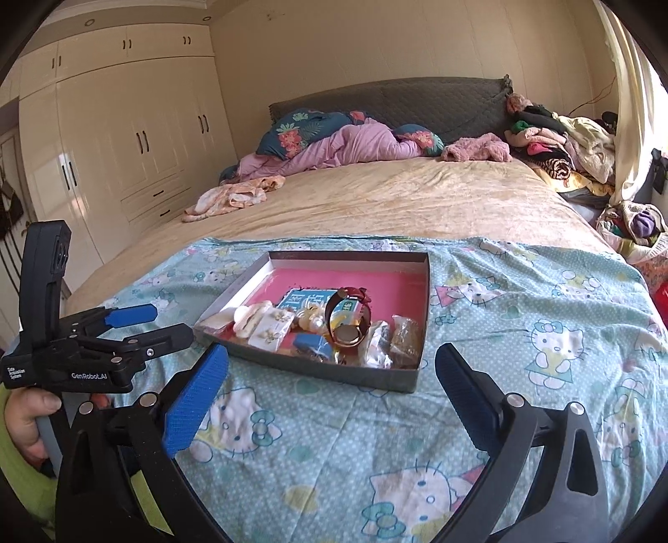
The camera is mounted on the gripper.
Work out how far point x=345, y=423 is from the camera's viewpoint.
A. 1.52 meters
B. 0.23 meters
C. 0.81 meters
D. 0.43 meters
B
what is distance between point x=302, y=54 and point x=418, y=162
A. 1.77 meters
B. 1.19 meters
A
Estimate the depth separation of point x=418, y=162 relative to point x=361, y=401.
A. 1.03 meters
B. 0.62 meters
A
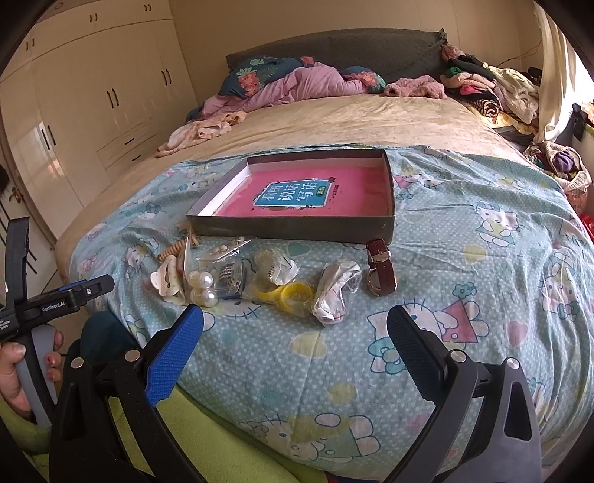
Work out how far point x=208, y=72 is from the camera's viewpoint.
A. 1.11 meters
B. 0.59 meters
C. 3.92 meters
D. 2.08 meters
D
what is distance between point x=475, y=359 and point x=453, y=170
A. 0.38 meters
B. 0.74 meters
A
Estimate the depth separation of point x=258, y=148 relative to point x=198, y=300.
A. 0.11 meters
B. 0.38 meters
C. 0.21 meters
B
